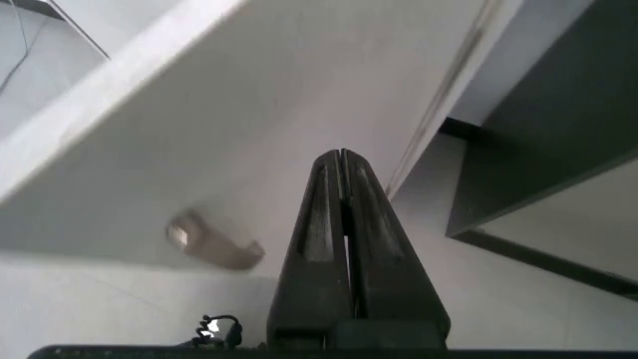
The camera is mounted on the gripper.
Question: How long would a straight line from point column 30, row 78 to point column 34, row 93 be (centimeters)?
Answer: 8cm

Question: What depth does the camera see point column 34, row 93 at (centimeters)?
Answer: 94cm

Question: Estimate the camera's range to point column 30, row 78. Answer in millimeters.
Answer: 880mm

